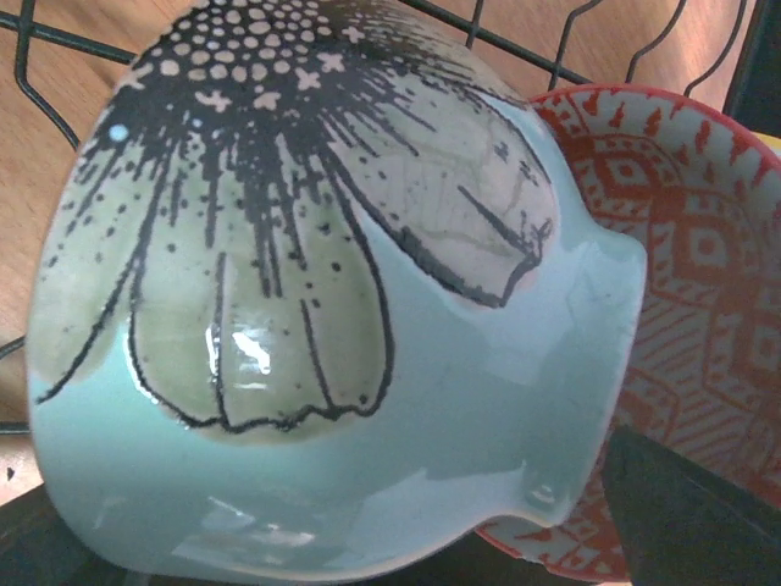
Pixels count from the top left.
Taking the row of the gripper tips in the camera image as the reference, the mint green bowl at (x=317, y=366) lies above it.
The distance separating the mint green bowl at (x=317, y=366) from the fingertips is 0.04 m.
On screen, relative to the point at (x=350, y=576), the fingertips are higher.
